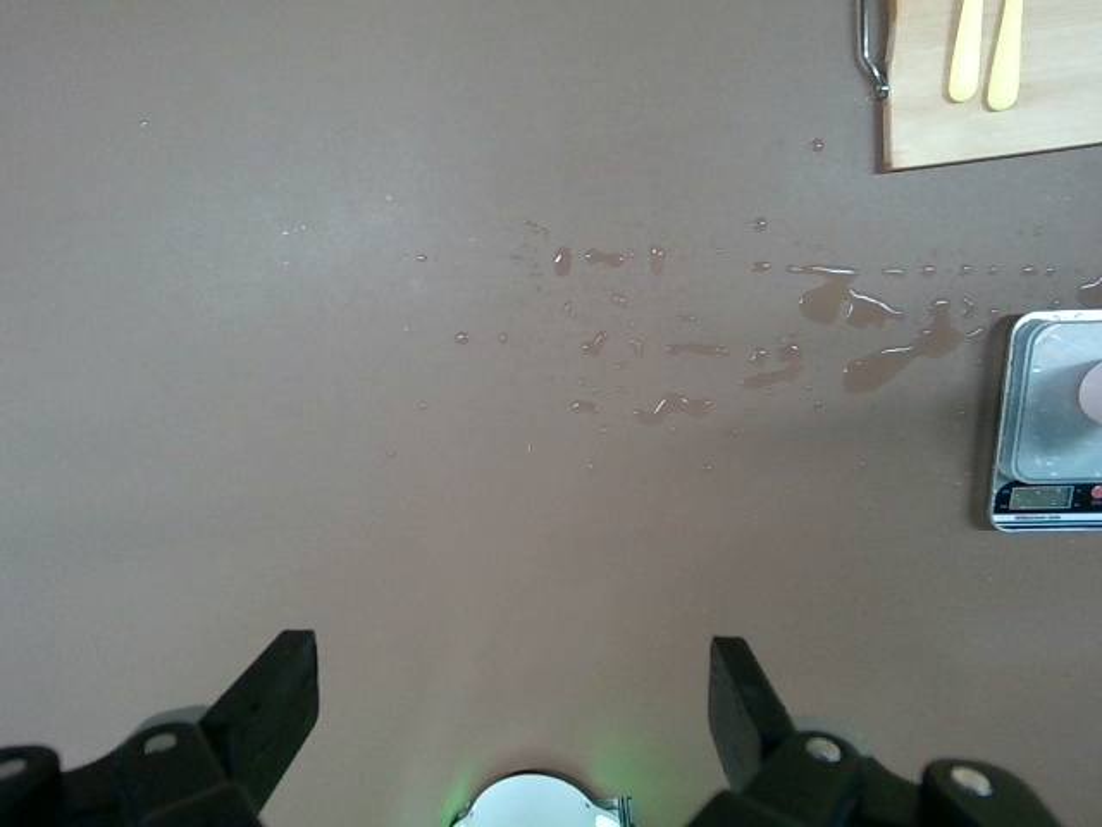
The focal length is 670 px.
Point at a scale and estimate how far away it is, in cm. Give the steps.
Pixel: (1035, 431)
Endpoints: (1044, 312), (1044, 529)
Apparent size = 529 - 312 = 217 px
True size ≈ 20.2 cm
Depth = focal length * true size / apparent size = 670 * 20.2 / 217 = 62.4 cm
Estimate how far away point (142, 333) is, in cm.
62.5
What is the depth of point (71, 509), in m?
0.671
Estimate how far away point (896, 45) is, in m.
0.532
